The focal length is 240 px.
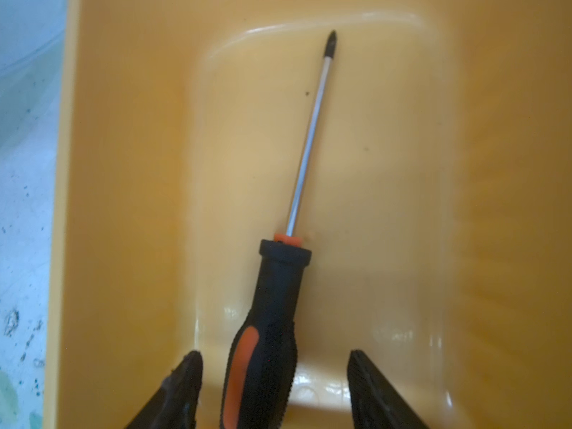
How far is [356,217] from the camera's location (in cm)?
12.2

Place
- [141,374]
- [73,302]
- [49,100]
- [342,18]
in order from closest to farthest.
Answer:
[73,302] → [141,374] → [342,18] → [49,100]

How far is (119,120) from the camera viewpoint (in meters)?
0.10

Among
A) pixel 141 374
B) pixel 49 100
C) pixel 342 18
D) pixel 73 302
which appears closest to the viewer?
pixel 73 302

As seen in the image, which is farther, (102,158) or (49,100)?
(49,100)

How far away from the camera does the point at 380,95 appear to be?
12.4cm

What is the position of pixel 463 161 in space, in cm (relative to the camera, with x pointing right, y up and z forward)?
(8.1, 2.3, 11.4)

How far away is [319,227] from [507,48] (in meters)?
0.10

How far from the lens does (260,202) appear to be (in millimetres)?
129

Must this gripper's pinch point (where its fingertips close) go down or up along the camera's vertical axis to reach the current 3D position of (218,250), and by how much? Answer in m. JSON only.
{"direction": "up", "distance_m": 0.035}

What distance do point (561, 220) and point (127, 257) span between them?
0.509ft

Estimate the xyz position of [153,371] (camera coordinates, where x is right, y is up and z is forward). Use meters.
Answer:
(-0.064, -0.071, 0.111)

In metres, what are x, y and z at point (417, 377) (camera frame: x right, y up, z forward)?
(0.062, -0.072, 0.114)

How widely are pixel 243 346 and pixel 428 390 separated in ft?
0.30

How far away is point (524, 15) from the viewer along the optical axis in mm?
89

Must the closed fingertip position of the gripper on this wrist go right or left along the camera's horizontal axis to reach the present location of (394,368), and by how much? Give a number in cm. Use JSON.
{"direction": "right", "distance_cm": 5.7}

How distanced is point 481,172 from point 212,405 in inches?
6.57

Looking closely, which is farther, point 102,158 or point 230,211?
point 230,211

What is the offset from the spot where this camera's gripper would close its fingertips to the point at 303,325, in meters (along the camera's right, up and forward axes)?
(0.014, 0.000, 0.030)

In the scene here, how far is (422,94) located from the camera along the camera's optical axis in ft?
0.40

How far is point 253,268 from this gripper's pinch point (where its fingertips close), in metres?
0.05

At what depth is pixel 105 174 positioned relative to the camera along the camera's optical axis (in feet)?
0.30

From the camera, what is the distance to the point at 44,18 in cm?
16.0

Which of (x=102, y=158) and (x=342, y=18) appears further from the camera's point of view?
(x=342, y=18)

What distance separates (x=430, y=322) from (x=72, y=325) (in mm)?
147

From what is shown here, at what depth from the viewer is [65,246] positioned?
79mm

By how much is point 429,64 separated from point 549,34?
0.04 metres
